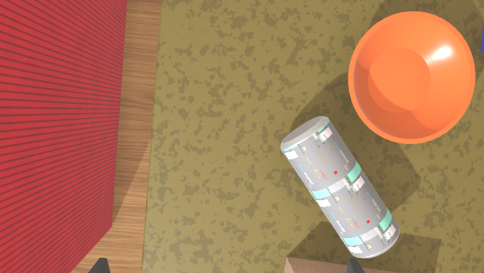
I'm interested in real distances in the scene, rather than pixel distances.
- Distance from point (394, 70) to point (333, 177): 13.3 centimeters
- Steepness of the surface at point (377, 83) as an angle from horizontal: 0 deg
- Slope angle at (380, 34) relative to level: 49 deg
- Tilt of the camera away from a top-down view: 5 deg
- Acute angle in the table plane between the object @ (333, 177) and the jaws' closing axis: 56 deg
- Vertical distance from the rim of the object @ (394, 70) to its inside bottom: 2.5 centimeters
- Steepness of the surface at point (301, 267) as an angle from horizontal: 90 deg
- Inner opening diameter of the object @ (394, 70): 11.4 centimeters
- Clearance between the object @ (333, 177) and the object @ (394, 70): 2.5 centimeters
